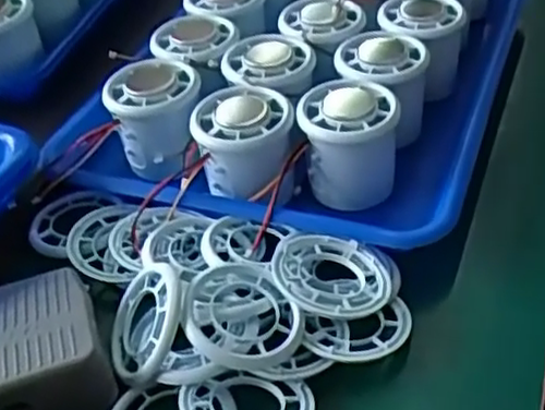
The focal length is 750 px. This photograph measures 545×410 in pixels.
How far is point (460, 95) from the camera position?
0.52 meters

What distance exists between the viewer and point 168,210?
417 mm

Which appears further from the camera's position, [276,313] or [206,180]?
[206,180]

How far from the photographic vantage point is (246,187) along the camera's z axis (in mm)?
412

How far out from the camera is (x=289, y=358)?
344 mm

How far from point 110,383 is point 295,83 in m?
0.20

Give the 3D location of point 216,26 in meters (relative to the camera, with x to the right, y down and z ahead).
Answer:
(-0.036, -0.115, 0.486)

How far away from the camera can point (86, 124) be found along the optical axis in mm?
456

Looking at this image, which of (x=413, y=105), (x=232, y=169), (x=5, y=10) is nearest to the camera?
(x=232, y=169)

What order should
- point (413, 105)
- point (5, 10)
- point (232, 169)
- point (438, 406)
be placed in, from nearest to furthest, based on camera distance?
point (438, 406), point (232, 169), point (413, 105), point (5, 10)

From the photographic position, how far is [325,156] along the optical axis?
402mm

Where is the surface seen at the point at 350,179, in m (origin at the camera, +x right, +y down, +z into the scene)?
(0.043, -0.014, 0.410)

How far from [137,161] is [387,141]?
154 mm

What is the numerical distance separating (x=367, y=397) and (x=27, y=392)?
5.73 inches

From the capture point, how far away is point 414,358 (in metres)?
0.35

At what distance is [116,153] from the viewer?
47.1 centimetres

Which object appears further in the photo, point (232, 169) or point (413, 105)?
point (413, 105)

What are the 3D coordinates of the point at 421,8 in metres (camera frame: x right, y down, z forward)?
(0.097, -0.128, 0.480)

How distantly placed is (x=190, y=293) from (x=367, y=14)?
0.23 m

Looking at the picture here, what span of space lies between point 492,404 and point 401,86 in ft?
0.61

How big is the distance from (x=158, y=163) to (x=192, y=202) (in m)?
0.05

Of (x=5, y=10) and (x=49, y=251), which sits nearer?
(x=49, y=251)

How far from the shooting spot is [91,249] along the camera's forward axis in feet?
1.35
